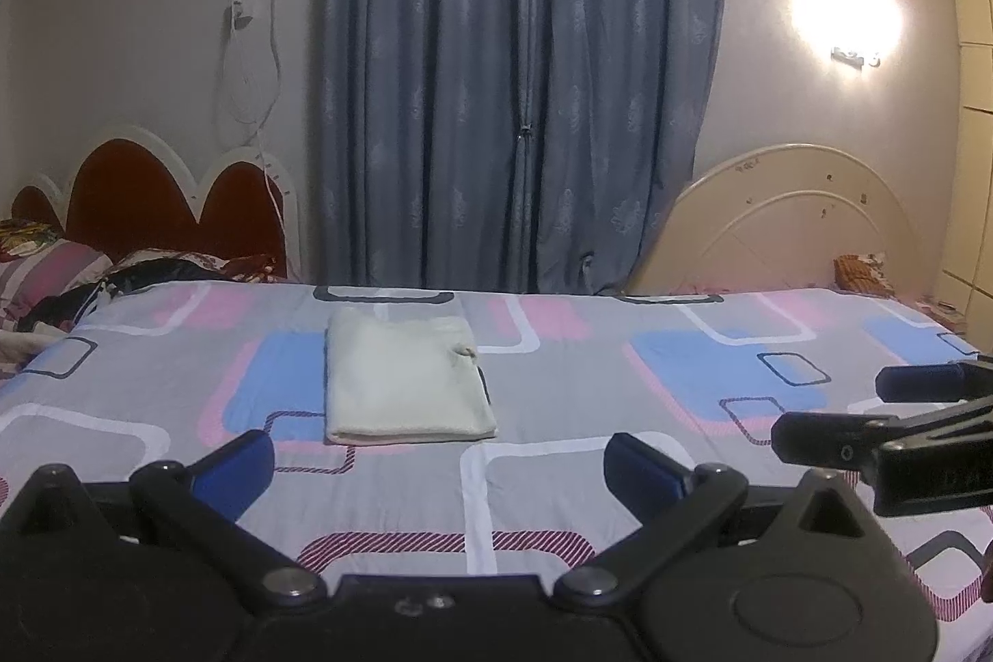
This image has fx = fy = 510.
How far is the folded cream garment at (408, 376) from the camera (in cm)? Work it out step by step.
Actual size ≈ 18.8 cm
Opposite edges: (325, 376), (481, 376)
Size in pixels = 481 - 325 = 156 px
Depth = focal length · actual size / size in pixels = 510 · 18.8 / 156 = 61.5 cm
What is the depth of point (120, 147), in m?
1.586
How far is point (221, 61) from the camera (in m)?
1.548
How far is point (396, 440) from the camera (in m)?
0.523
